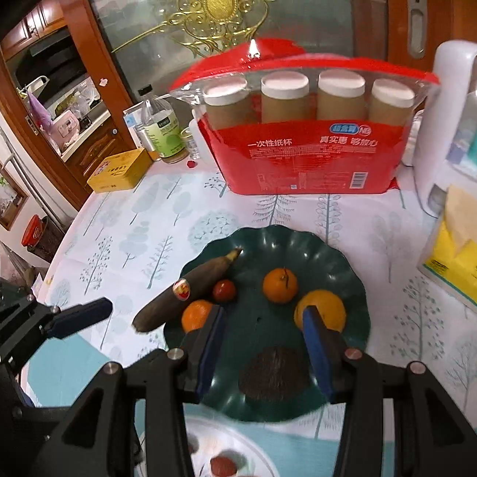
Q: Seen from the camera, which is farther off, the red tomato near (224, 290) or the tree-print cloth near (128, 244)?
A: The tree-print cloth.
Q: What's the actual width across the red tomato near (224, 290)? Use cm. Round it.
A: 3 cm.
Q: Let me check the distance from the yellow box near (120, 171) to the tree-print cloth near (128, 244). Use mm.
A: 200 mm.
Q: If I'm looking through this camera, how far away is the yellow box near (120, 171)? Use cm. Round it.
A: 42 cm.
